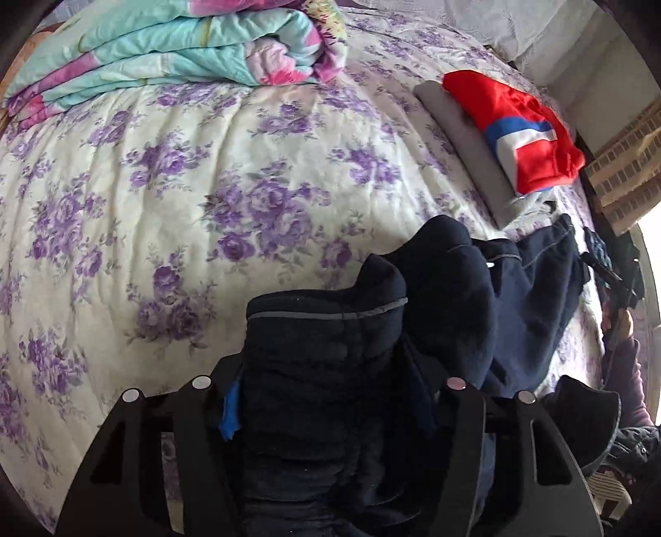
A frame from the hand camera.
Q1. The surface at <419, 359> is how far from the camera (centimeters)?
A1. 8.9 cm.

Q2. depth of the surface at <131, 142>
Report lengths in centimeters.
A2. 12.8 cm.

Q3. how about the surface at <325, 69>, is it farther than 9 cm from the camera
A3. Yes.

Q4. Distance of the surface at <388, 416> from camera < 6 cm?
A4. No.

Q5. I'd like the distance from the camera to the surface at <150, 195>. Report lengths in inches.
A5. 4.9 in.

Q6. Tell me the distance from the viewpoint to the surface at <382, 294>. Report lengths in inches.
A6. 3.9 in.

